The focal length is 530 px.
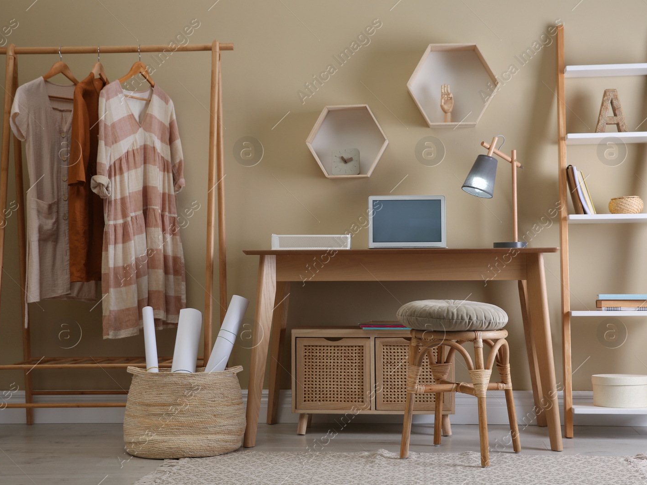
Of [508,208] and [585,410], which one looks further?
[508,208]

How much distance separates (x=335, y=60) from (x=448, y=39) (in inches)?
20.7

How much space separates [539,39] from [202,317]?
1992mm

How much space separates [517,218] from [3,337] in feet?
7.82

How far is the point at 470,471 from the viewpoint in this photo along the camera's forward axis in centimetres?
157

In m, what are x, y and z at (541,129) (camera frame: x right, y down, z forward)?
(0.97, -0.51, 2.33)

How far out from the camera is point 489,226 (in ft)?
7.63

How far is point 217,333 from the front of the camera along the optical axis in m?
2.44

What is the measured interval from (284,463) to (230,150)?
1.41 meters

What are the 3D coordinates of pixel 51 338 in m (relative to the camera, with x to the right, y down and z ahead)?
(-1.25, 0.44, 2.46)

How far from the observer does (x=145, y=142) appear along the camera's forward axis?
2238 millimetres

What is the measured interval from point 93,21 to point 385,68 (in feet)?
4.61

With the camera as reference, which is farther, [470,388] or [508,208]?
[508,208]

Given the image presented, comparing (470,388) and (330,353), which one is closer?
(470,388)

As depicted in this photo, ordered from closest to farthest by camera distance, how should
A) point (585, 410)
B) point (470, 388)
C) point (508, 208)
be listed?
point (470, 388) → point (585, 410) → point (508, 208)

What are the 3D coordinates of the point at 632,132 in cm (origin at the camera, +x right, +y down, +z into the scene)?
(127, -45, 213)

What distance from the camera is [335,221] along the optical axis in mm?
2400

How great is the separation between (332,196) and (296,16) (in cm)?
87

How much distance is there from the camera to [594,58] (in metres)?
2.31

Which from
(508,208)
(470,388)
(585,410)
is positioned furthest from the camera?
(508,208)

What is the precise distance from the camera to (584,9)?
2.33 m

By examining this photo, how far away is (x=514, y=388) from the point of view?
227cm

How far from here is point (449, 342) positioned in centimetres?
161
